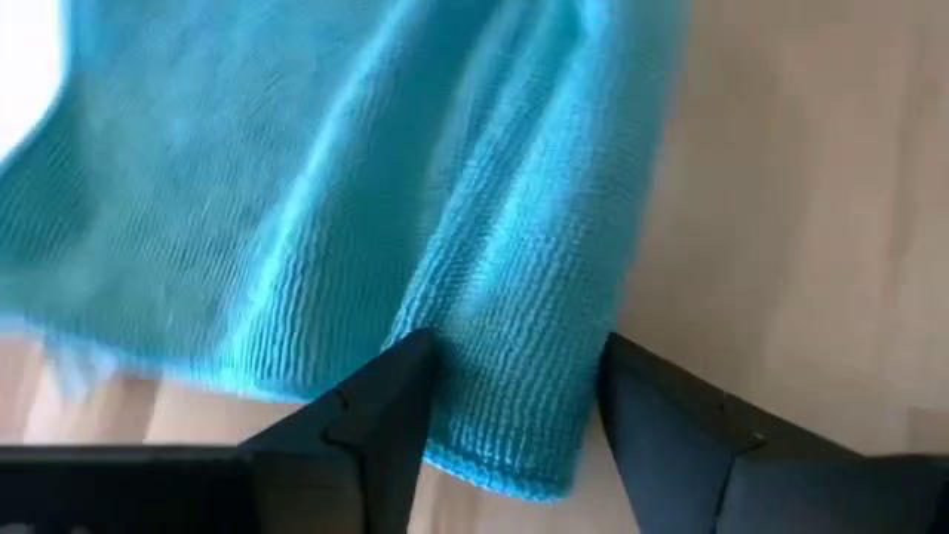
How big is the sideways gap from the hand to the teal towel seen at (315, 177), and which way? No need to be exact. 5 cm to the left
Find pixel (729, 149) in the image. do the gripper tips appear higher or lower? Lower
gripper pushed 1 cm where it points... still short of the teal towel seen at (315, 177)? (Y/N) Y
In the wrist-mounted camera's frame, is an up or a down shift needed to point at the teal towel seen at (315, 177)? Up
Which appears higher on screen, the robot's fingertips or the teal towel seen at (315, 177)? The teal towel seen at (315, 177)
